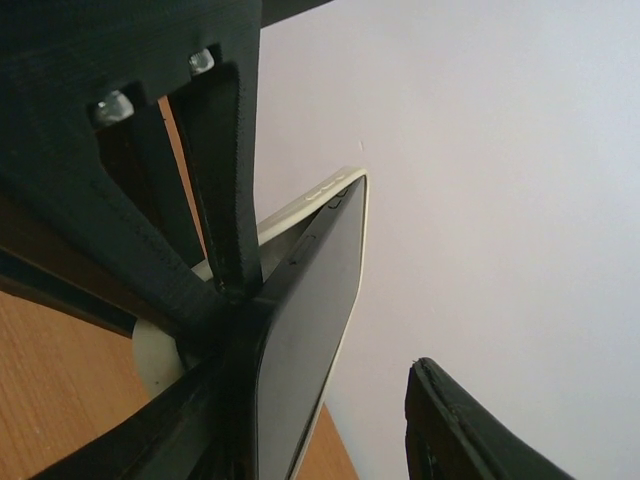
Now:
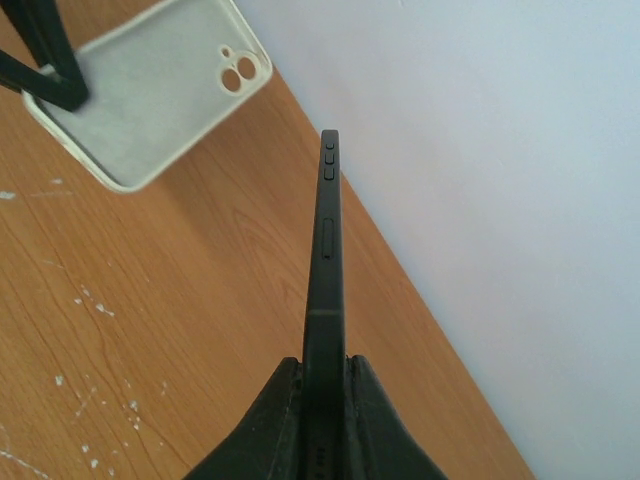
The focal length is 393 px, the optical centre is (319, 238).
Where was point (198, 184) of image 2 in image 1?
hidden
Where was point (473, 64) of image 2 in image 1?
[422, 218]
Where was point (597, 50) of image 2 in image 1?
[525, 235]
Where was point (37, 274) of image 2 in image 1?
out of view
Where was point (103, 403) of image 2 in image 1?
out of view
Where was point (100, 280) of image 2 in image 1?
out of view
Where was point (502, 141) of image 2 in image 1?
[438, 291]
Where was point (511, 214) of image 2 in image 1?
[437, 359]
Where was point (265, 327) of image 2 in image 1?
out of view
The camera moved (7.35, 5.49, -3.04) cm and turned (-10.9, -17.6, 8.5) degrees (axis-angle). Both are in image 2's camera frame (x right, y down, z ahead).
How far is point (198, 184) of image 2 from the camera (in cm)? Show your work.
In image 1: hidden, so can't triangulate
Depth ~ 41.7 cm
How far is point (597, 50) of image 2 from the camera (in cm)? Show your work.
In image 1: (525, 235)
Lens distortion: small
Without the rotation = (525, 235) rotated by (10.9, 17.6, -8.5) degrees = (716, 97)
Parallax in x = 716 - 597 = 119 px
Pixels from centre = 716 - 319 = 397 px
Depth = (focal length * move right - pixels from centre * move ahead) / parallax = (393 * 7.35 - 397 * (-3.04)) / 119 = (2888.55 - (-1206.88)) / 119 = 4095.43 / 119 = 34.4 cm
